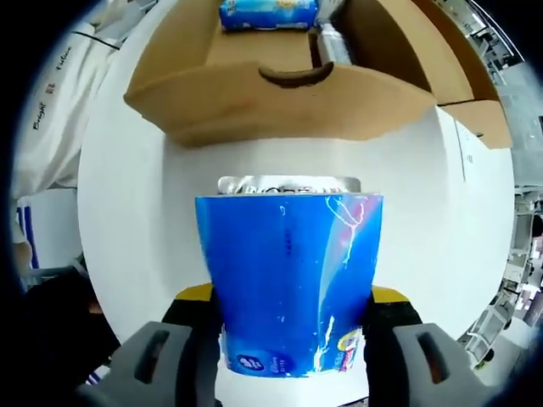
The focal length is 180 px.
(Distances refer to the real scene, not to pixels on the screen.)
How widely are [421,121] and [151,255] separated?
334mm

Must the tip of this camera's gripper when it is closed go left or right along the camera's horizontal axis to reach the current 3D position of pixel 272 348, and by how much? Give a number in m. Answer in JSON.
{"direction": "left", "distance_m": 0.018}

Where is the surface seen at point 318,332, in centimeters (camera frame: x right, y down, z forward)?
(1.7, 6.3, 7.2)

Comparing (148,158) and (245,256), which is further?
(148,158)

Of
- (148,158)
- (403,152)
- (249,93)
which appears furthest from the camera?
(403,152)

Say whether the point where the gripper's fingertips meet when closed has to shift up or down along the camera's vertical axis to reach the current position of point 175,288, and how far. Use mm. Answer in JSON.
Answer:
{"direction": "down", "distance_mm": 25}

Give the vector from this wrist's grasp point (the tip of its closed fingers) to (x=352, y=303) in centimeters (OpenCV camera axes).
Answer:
(2.2, -0.7, -5.3)

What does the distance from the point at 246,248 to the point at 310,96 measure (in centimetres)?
7.6

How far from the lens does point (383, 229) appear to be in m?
0.152

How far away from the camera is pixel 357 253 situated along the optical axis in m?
0.075

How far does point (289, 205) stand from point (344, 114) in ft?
0.214

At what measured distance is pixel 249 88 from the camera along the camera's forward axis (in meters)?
0.063

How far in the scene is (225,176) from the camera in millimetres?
137

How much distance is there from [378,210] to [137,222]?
0.650 feet

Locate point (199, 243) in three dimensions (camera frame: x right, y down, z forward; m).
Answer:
(-0.072, 0.032, 0.138)

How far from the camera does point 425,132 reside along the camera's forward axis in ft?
0.505

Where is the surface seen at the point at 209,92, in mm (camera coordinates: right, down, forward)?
(-33, -49, 61)

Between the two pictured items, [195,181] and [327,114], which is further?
[195,181]

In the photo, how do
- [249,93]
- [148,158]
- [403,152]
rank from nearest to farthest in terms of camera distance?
[249,93]
[148,158]
[403,152]

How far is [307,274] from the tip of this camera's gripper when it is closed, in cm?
6.1

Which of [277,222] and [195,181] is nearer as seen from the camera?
[277,222]

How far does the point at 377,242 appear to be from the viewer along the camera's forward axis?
3.05 inches

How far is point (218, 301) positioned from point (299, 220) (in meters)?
0.057

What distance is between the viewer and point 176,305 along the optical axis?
0.068 meters

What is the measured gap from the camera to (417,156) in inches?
6.04

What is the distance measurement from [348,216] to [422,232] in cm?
15.6

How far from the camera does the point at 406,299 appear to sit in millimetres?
69
